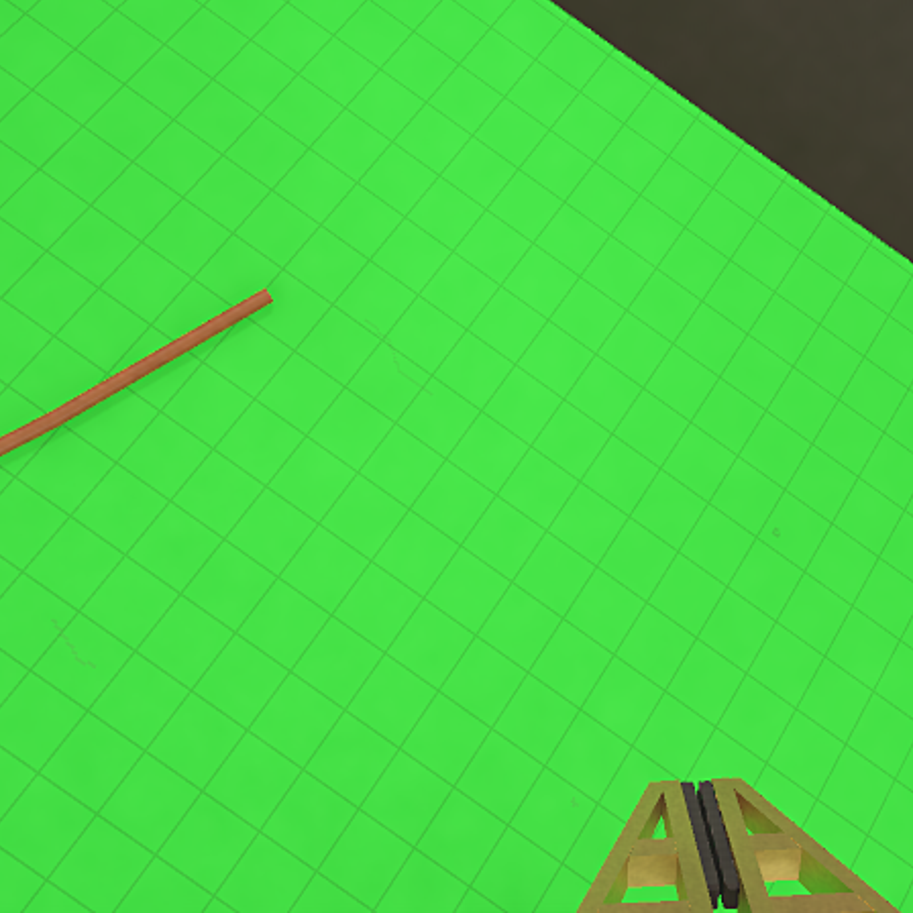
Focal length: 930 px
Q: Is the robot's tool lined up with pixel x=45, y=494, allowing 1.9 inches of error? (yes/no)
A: no
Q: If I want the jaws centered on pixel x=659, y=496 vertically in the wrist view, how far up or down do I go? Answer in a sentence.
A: Seen from the wrist camera, pixel x=659, y=496 sits off the gripper axis vertically, at 0.5 inches up.
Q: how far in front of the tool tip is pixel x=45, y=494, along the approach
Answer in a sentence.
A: Projected onto the approach axis, the distance from the fingertips to pixel x=45, y=494 comes to 2.1 inches.
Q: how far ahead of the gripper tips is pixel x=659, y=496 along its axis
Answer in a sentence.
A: The forward distance from the fingertips along the tool axis to pixel x=659, y=496 is 2.7 inches.
